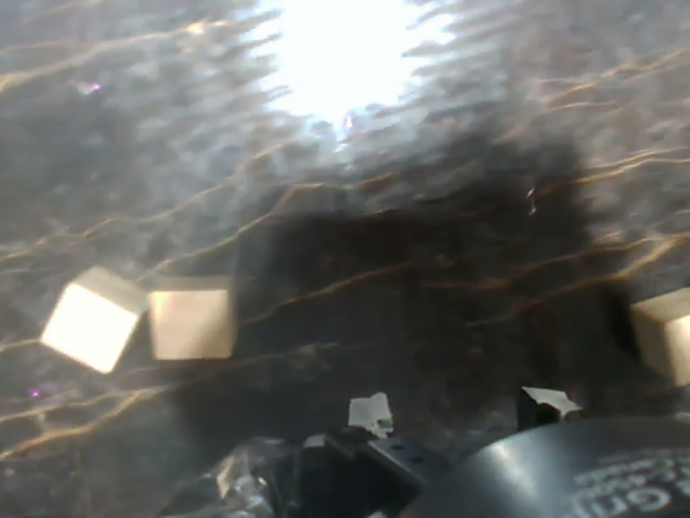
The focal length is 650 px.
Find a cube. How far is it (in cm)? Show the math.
Position in the image: (102, 304)
Endpoints: (73, 359), (117, 276)
Apparent size = √((117 - 73)² + (359 - 276)²) = 94 px
Physical size ≈ 3.9 cm
Depth = focal length · physical size / apparent size = 650 · 3.9 / 94 = 27.0 cm
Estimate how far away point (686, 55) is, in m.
0.280
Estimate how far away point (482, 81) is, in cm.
27.9
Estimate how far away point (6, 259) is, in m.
0.287
